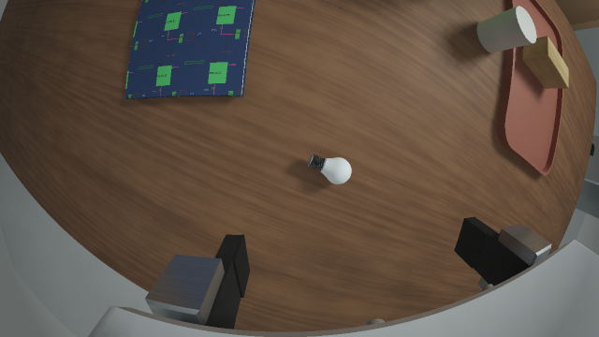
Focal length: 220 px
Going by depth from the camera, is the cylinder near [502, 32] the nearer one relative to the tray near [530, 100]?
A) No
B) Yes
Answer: B
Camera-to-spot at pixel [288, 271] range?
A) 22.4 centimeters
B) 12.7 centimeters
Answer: A
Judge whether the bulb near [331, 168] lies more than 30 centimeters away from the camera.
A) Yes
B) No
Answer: B
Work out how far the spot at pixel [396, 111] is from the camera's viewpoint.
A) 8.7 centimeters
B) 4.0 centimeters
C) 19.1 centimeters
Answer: C
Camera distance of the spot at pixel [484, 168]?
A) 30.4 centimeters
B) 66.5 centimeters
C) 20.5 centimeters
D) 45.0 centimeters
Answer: C
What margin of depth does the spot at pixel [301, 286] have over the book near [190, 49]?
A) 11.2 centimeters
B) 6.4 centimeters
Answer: B
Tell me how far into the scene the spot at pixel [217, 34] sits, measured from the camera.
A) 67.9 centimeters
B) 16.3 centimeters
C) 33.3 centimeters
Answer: B
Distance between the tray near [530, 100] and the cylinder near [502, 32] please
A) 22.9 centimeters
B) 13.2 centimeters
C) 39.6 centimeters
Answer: B
